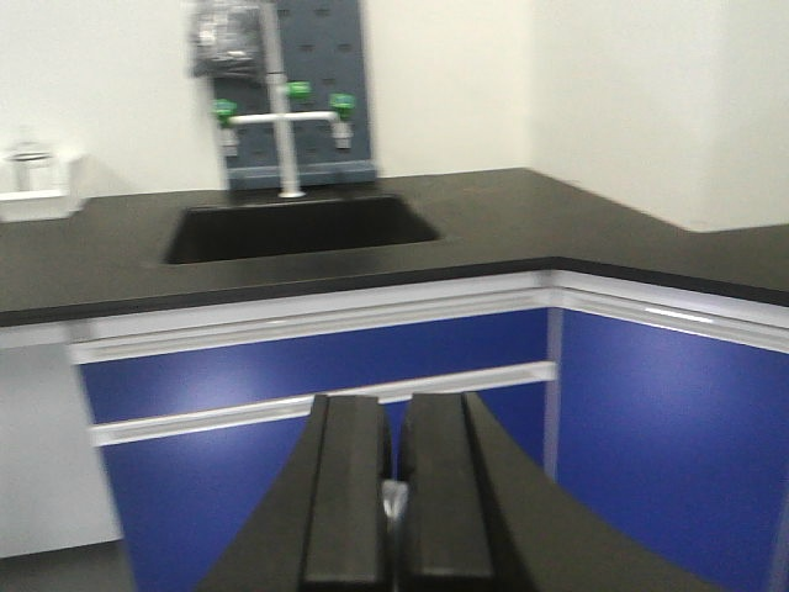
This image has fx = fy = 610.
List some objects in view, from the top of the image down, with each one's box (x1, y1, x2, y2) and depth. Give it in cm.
gray pegboard: [213, 0, 376, 189]; 149.4 cm
clear plastic bag: [190, 0, 263, 80]; 140.5 cm
white lab faucet: [215, 0, 355, 197]; 138.5 cm
white tray: [0, 153, 84, 222]; 132.0 cm
black sink: [165, 195, 439, 264]; 139.9 cm
blue cabinet: [83, 310, 547, 592]; 101.0 cm
blue cabinet: [557, 312, 789, 592]; 97.8 cm

